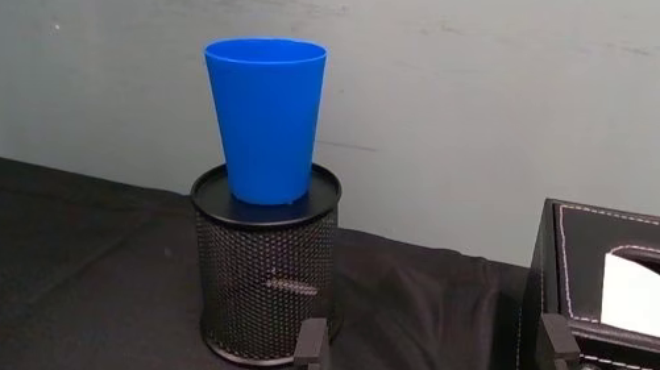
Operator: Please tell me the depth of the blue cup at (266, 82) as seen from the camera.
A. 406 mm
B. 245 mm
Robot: B.
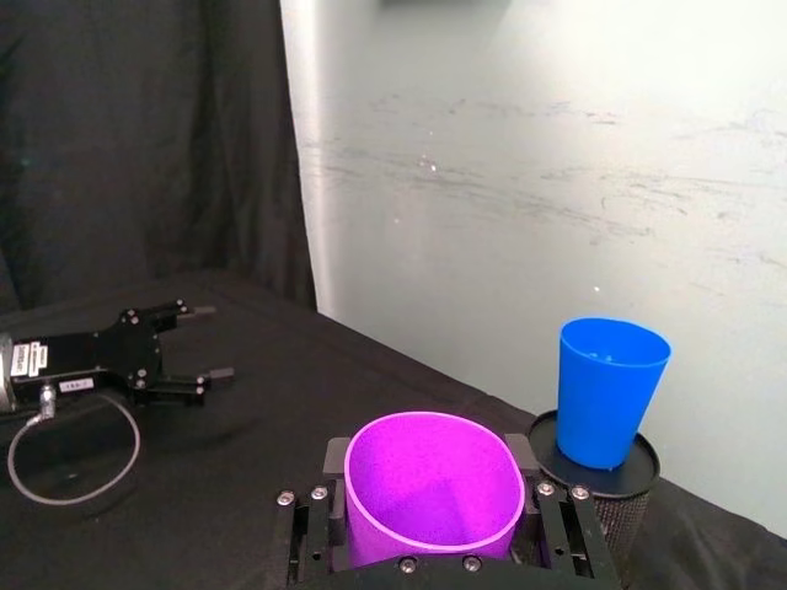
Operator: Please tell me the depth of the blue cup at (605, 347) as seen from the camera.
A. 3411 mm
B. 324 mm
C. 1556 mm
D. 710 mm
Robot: B.
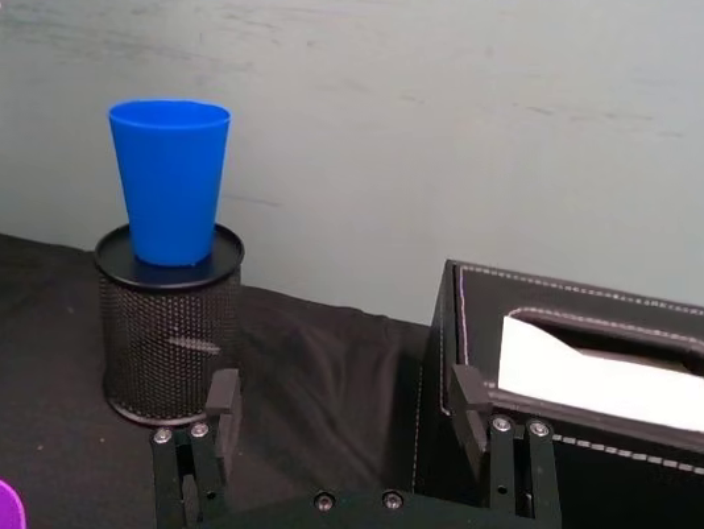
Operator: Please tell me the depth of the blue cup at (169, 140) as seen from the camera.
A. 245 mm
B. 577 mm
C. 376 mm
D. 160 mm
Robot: A.
